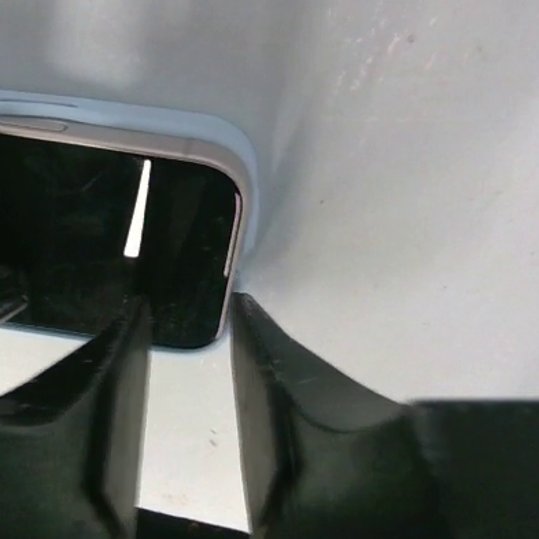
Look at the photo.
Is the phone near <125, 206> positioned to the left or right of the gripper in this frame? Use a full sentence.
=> To line up with the phone near <125, 206>, the gripper must shift left.
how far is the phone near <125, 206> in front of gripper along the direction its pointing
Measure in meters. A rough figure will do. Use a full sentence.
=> The along-axis distance from the fingertips to the phone near <125, 206> works out to 0.01 m.
